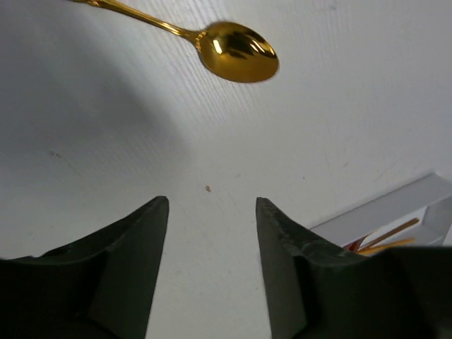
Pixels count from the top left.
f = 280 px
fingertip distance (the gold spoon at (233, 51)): 100 millimetres
